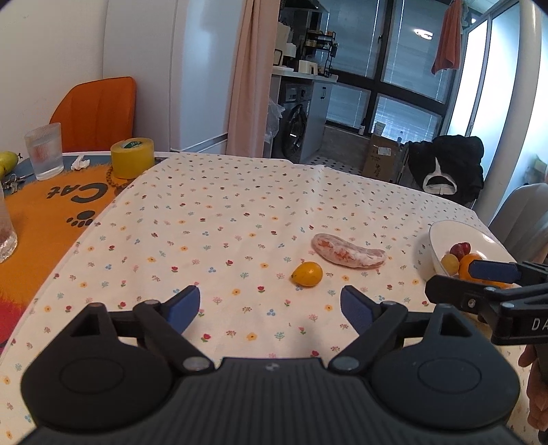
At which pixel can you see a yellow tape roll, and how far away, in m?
[132, 157], 0.365 m

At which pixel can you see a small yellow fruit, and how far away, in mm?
(307, 273), 235 mm

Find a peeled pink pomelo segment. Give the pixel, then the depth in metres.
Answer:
(348, 255), 0.261 metres

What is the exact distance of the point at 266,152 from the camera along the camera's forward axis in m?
1.571

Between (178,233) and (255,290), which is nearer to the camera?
(255,290)

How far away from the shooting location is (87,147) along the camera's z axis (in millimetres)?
805

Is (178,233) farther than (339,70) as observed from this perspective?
No

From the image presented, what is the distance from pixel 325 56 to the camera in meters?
2.235

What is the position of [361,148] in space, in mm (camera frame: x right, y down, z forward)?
(966, -865, 2530)

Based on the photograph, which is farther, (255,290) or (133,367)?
(255,290)

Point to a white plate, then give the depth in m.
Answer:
(436, 236), 0.297 m

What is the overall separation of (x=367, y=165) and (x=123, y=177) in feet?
7.812

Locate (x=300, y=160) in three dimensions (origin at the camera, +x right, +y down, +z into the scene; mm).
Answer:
(257, -619, 2229)

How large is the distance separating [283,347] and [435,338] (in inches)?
5.66

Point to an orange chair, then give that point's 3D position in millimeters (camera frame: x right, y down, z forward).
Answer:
[94,109], at (-718, -485, 759)

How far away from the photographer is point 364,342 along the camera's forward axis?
6.9cm

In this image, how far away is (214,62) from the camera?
83.6 centimetres

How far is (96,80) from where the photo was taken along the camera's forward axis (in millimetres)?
752

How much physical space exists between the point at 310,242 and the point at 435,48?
2845 mm

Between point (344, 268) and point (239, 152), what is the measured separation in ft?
3.465

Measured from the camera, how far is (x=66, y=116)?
739 mm

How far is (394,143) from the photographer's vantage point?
7.267ft

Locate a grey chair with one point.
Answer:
(520,215)
